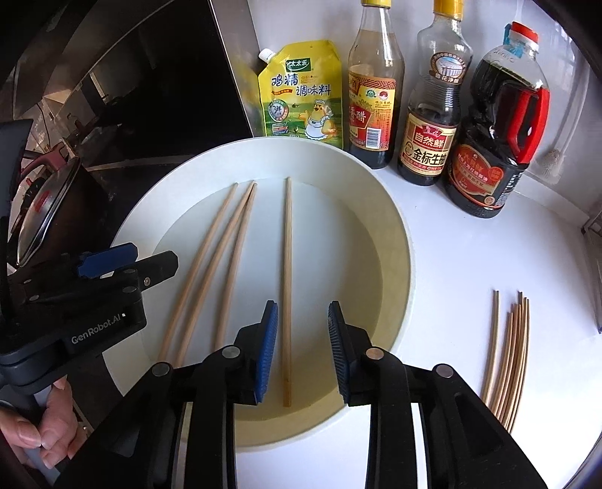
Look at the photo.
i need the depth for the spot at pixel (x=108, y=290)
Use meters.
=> Approx. 0.079 meters
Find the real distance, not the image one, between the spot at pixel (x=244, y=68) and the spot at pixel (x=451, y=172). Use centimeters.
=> Approx. 30.9 centimeters
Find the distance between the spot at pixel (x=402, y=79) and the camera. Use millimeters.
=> Approx. 183 millimeters
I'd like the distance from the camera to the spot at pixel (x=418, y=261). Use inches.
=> Approx. 8.9 inches
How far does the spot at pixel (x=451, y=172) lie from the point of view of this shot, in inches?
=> Approx. 9.5 inches
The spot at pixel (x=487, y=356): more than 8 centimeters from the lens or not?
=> Yep
